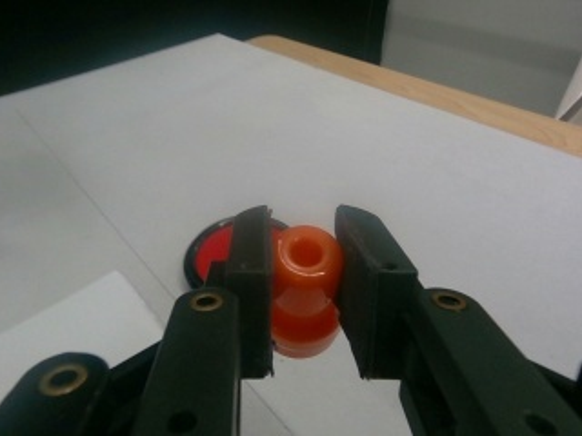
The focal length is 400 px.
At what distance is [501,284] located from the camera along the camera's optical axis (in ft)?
0.720

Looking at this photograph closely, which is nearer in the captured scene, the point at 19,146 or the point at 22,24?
the point at 19,146

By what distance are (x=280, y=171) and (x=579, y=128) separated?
0.974ft

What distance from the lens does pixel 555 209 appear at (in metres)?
0.266

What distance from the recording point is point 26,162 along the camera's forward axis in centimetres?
31.9

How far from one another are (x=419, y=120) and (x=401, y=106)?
31 mm

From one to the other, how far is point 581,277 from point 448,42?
1.541m

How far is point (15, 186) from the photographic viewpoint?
29.5 cm

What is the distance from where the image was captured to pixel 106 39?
0.583 m

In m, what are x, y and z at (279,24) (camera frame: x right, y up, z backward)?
(-0.030, 0.481, -0.978)

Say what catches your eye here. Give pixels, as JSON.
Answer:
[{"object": "orange stamp", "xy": [304, 289]}]

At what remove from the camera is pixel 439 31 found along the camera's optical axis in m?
1.521

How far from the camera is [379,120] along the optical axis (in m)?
0.363

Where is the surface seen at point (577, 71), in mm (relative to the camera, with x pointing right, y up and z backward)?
(950, 487, -1360)

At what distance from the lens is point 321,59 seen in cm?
53.4

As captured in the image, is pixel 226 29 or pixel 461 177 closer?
pixel 461 177

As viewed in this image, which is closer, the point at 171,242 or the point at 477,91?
the point at 171,242

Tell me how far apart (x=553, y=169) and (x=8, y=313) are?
1.218 ft
